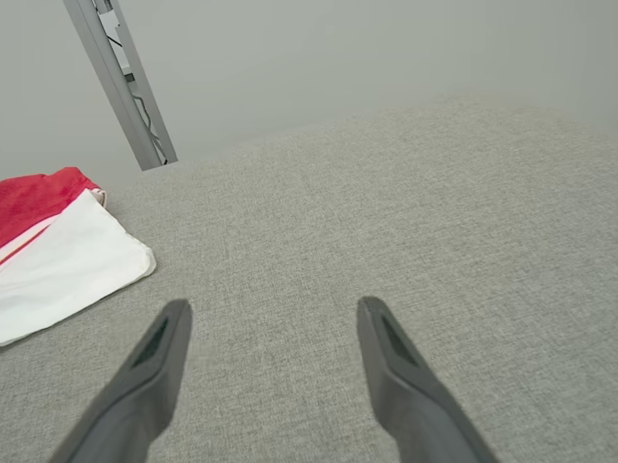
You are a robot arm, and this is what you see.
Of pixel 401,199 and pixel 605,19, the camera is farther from pixel 605,19.
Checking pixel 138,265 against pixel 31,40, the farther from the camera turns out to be pixel 31,40.
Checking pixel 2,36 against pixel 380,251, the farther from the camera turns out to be pixel 2,36.
